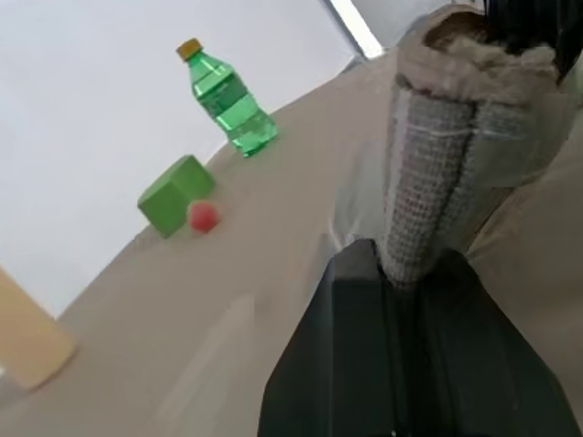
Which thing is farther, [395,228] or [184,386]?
[184,386]

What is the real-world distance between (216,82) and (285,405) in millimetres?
685

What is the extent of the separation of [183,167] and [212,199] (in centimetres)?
5.8

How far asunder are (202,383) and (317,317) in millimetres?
274

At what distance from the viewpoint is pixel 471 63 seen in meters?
0.061

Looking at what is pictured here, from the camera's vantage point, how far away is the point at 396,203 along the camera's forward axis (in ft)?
0.233

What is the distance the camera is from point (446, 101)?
0.061 metres

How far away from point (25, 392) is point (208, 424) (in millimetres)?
324

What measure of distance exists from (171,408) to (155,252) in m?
0.355

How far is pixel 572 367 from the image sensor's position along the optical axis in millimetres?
171

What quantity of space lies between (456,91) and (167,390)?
32.4cm

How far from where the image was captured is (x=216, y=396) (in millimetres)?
306

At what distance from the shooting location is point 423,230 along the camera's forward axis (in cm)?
7.0

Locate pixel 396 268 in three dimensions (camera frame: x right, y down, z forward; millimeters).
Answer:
(14, 7, 75)

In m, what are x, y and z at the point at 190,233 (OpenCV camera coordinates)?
(-0.109, 0.016, 0.641)

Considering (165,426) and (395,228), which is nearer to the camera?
(395,228)

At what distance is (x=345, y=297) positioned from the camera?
7.1 centimetres

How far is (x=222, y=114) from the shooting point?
2.401ft

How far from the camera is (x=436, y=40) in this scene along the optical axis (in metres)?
0.068

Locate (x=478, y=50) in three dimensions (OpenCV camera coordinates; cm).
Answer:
(2.1, -1.9, 6.4)
